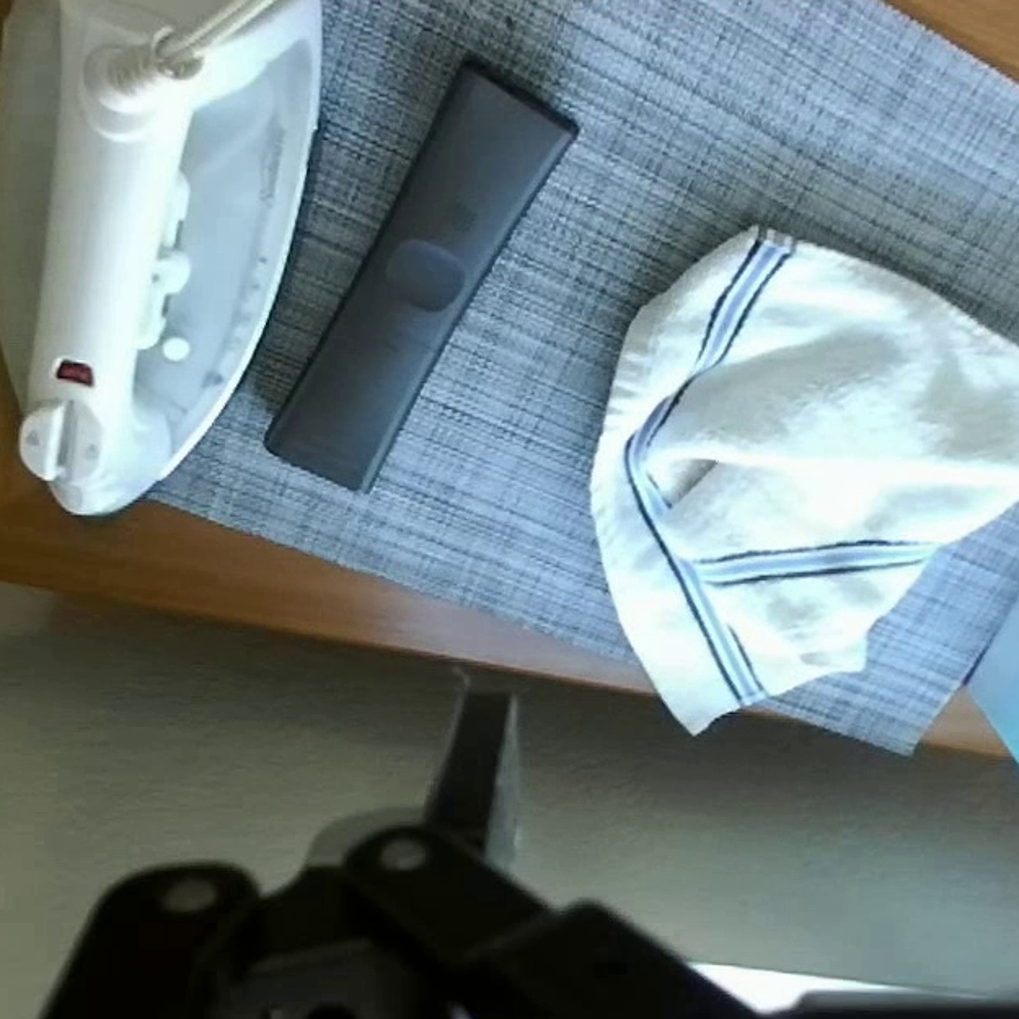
If the white iron gets towed away from the middle of the image, which side goes last, right or left?
(A) right (B) left

A

In a photo editor, should I drag the white iron right or left to bring it horizontally closer to the dark grey remote-like bar?
(A) left (B) right

B

